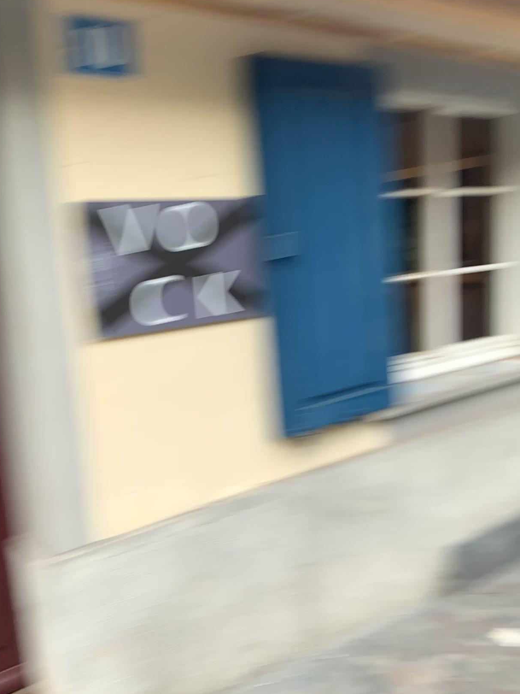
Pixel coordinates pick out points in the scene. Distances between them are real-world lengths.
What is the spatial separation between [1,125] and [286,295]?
102 cm

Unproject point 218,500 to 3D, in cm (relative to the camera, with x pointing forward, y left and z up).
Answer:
(224, 13, -50)

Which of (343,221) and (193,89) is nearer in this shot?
(193,89)

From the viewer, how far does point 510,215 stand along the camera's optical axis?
3.50m

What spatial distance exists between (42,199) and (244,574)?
4.47 feet

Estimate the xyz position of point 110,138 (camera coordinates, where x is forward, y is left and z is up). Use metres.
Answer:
(1.94, 0.43, 0.59)

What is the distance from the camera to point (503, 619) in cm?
281

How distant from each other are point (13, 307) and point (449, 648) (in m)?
2.01

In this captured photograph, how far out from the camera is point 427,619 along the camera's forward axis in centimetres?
279

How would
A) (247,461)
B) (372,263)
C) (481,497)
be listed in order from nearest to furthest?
(247,461) < (372,263) < (481,497)

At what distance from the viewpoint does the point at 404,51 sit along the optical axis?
268 cm

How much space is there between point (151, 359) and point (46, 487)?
47 centimetres

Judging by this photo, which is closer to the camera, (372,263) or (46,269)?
(46,269)

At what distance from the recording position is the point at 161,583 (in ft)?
6.91

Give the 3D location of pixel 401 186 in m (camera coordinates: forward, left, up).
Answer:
(3.04, -0.63, 0.71)

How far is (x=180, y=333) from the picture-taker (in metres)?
2.11

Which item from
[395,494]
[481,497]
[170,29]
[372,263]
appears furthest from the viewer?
[481,497]

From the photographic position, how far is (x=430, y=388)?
2955mm

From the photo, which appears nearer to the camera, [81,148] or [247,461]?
[81,148]

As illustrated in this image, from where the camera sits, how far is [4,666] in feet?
6.91

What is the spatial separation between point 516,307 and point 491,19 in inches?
61.9

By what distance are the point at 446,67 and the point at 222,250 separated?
4.61ft

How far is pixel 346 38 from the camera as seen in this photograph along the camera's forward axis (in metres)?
2.48
